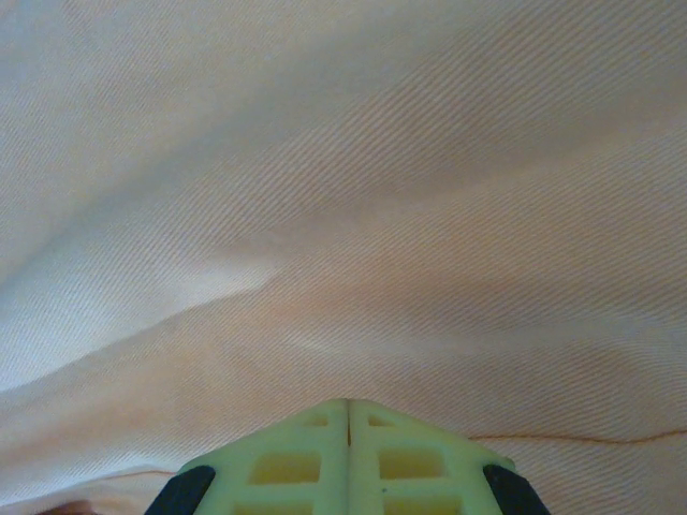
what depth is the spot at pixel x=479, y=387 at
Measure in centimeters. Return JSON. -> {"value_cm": 12.7}
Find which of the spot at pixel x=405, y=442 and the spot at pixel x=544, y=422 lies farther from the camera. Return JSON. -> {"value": "spot at pixel x=544, y=422"}
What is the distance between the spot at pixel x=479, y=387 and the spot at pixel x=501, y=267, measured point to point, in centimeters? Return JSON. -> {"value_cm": 3.8}
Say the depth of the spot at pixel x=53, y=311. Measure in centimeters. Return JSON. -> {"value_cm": 18.8}
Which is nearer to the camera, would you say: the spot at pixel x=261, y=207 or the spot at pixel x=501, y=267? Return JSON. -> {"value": "spot at pixel x=501, y=267"}
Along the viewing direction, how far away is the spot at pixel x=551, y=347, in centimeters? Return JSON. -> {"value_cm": 11.7}
